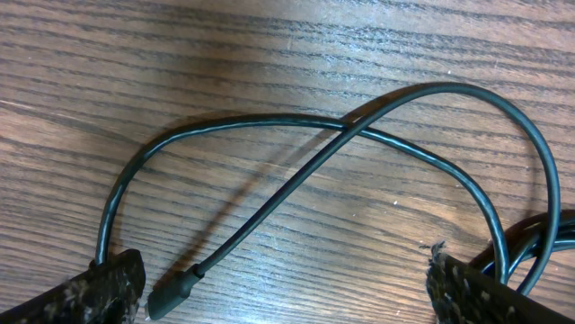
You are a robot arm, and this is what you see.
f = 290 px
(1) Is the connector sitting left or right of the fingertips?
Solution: left
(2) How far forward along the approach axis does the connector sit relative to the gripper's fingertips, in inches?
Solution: 0.7 in
